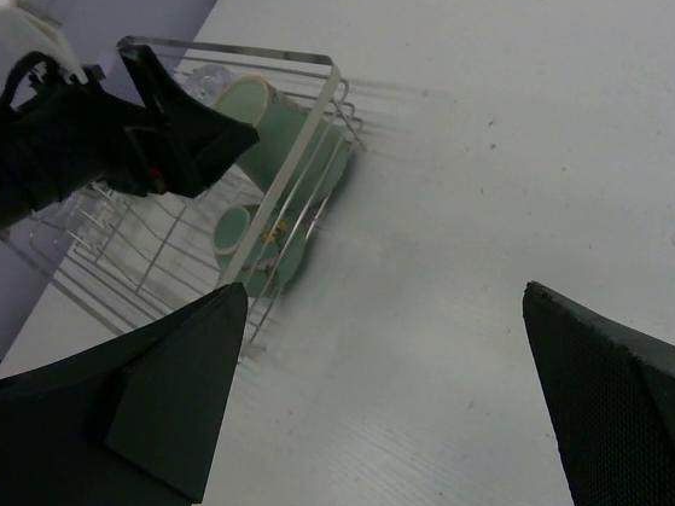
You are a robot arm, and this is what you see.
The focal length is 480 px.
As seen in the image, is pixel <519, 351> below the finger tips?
Yes.
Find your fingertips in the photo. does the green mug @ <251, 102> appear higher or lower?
Higher.
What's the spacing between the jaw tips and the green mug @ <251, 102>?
312 millimeters.
